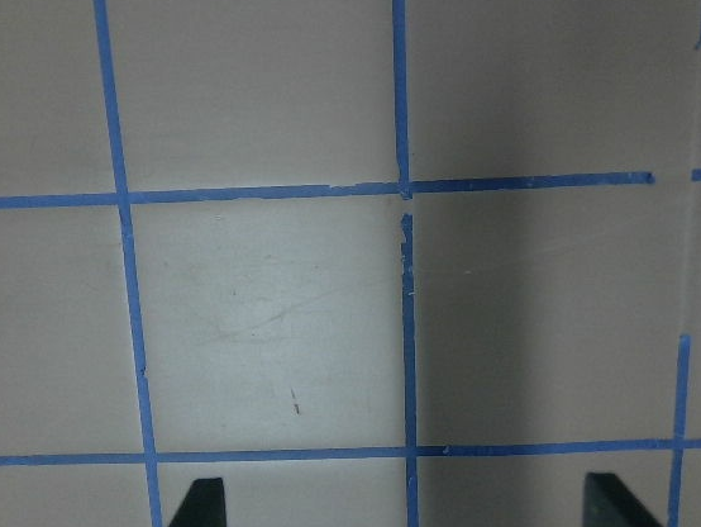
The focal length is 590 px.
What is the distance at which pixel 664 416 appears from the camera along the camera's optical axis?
0.518 meters

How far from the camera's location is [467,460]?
531 millimetres

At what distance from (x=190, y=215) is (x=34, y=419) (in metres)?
0.244

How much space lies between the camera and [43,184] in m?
0.502

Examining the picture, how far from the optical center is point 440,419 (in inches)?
20.71

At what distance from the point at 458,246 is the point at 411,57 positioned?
0.159m

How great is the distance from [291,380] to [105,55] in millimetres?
315

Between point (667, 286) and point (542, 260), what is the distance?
0.110 metres

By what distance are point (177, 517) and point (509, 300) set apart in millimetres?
420

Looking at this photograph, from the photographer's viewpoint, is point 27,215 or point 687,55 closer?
point 687,55

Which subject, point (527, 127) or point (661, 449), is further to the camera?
point (661, 449)

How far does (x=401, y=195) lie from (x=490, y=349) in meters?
0.156

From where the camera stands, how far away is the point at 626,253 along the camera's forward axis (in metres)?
0.495

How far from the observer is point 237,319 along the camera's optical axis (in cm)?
51.7

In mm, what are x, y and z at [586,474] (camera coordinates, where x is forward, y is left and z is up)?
(530, -216, -193)

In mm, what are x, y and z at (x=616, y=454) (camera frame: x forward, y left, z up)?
(525, -242, -173)

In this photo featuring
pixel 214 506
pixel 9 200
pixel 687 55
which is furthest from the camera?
pixel 9 200

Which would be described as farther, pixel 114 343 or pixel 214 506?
pixel 114 343

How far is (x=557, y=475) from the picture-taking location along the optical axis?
1.743 ft

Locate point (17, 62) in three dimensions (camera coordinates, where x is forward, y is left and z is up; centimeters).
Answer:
(48.5, 27.4, 16.5)

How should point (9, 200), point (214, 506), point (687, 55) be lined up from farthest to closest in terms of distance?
point (9, 200) > point (687, 55) > point (214, 506)

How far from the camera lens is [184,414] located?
1.750 feet

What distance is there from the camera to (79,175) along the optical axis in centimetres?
50.0
